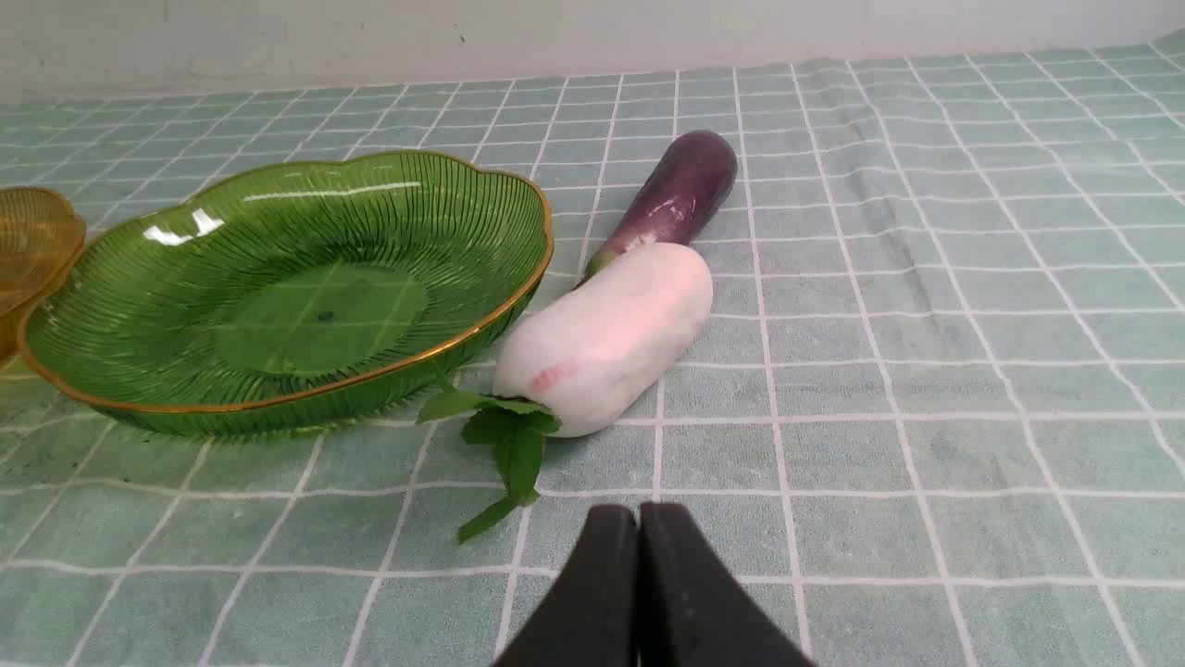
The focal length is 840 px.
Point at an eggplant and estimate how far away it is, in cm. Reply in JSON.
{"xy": [685, 191], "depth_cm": 46.2}
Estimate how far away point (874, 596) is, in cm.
27.8
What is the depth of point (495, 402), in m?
0.308
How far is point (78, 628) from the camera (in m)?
0.290
